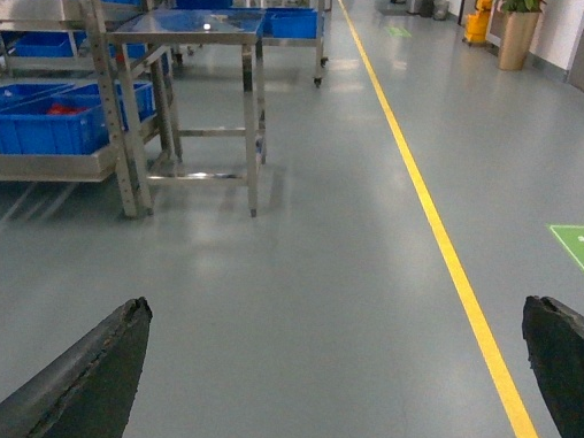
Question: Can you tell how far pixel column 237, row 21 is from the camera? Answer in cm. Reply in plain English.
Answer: Pixel column 237, row 21 lies at roughly 187.7 centimetres from the camera.

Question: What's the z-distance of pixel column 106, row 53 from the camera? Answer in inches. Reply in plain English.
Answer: The distance from the camera to pixel column 106, row 53 is 65.0 inches.

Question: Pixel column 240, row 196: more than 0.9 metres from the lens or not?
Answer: Yes.

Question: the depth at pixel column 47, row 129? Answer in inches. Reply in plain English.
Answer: The distance from the camera to pixel column 47, row 129 is 66.4 inches.

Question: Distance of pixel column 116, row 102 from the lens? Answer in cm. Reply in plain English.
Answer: In this image, the depth of pixel column 116, row 102 is roughly 175.5 centimetres.

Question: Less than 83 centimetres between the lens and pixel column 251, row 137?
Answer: No.

